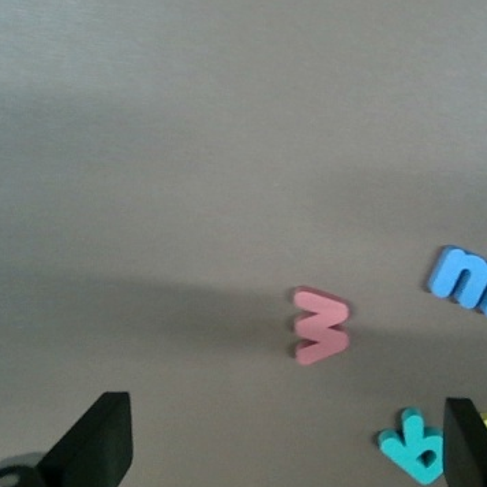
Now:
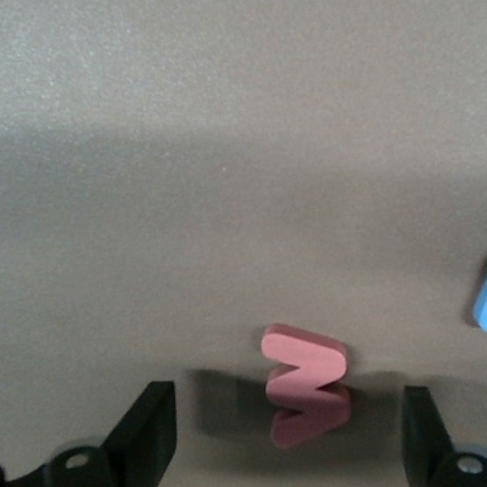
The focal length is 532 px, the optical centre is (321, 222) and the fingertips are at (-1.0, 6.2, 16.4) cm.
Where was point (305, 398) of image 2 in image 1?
[320, 333]
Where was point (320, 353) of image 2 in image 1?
[332, 305]
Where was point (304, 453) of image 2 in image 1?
[318, 366]
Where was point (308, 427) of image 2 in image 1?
[321, 351]
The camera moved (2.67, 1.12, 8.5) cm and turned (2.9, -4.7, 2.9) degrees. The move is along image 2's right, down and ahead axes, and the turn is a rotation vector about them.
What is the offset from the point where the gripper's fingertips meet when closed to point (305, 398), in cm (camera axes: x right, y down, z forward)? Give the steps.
Same point in image 1: (320, 333)
Lens distortion: small
With the camera's turn undone = (320, 333) rotated by (-2.9, 4.7, -2.9) degrees = (370, 361)
Shift in x = 370 - 305 = 65 px
Pixels from centre = 370 - 321 = 49 px
Depth = (focal length * move right - pixels from centre * move ahead) / shift = (532 * 2.67 - 49 * 8.5) / 65 = (1420.44 - 416.5) / 65 = 1003.94 / 65 = 15.4 cm
Right of the camera = (x - centre x) * depth / focal length = (305 - 321) * 15.4 / 532 = -0.5 cm
Down from the camera = (y - centre y) * depth / focal length = (398 - 222) * 15.4 / 532 = 5.1 cm
Offset = (right, down, depth) - fingertips = (-0.5, 5.1, 15.4) - (-1.0, 6.2, 16.4) = (0.5, -1.1, -1.0) cm
If I closed now, would that point be between the fingertips? maybe
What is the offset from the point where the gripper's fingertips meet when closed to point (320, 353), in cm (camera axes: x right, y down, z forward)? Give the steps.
Same point in image 1: (332, 305)
Lens distortion: small
With the camera's turn undone = (332, 305) rotated by (-2.9, 4.7, -2.9) degrees = (381, 332)
Shift in x = 381 - 320 = 61 px
Pixels from centre = 381 - 321 = 60 px
Depth = (focal length * move right - pixels from centre * move ahead) / shift = (532 * 2.67 - 60 * 8.5) / 61 = (1420.44 - 510) / 61 = 910.44 / 61 = 14.9 cm
Right of the camera = (x - centre x) * depth / focal length = (320 - 321) * 14.9 / 532 = 0.0 cm
Down from the camera = (y - centre y) * depth / focal length = (353 - 222) * 14.9 / 532 = 3.7 cm
Offset = (right, down, depth) - fingertips = (0.0, 3.7, 14.9) - (-1.0, 6.2, 16.4) = (1.0, -2.5, -1.5) cm
If I closed now, would that point be between the fingertips? no
